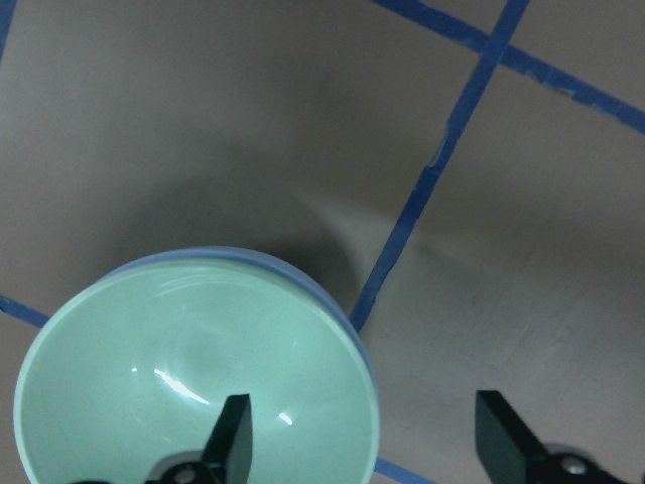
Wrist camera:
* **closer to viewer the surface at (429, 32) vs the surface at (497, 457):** the surface at (497, 457)
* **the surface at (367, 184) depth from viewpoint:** 10 inches
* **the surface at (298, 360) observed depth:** 10 inches
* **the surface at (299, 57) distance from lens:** 9 inches
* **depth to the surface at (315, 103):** 10 inches
